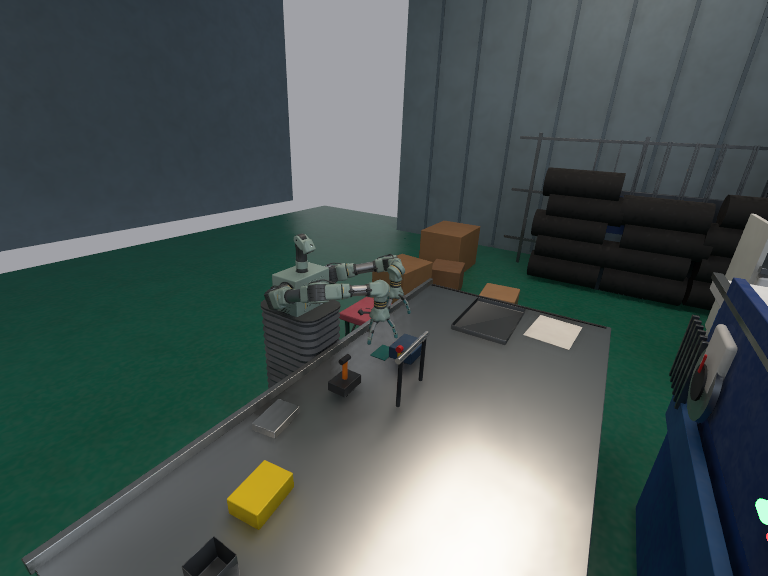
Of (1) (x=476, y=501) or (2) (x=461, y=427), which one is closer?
(1) (x=476, y=501)

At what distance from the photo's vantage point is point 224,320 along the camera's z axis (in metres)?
4.240

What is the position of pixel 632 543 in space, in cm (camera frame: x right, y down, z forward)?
(136.2, 140.1, 207.7)

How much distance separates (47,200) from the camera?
21.036 feet

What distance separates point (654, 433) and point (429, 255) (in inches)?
143.73

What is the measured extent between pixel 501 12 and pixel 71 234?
8339mm

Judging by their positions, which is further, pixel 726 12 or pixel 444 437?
pixel 726 12

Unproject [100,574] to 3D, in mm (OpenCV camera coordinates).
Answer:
(-797, 805, 1065)

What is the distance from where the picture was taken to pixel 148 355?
3549mm

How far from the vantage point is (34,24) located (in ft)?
19.006

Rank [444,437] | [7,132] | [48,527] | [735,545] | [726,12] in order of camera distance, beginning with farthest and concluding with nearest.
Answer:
[7,132]
[726,12]
[48,527]
[444,437]
[735,545]

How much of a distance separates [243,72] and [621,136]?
814.4 centimetres

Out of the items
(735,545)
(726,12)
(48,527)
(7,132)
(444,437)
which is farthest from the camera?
(7,132)

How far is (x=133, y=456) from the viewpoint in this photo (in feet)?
8.131

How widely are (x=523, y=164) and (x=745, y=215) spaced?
3.196 meters

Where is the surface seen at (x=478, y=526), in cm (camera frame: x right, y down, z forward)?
(30.9, 78.1, 124.0)

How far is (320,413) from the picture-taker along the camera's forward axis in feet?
5.581

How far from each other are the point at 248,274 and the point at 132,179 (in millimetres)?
4007

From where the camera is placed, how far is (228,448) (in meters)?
1.497

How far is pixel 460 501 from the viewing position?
132.2 centimetres

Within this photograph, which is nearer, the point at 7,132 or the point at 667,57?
the point at 667,57

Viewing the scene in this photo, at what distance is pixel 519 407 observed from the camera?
5.884 feet

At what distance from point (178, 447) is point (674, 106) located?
285.75 inches
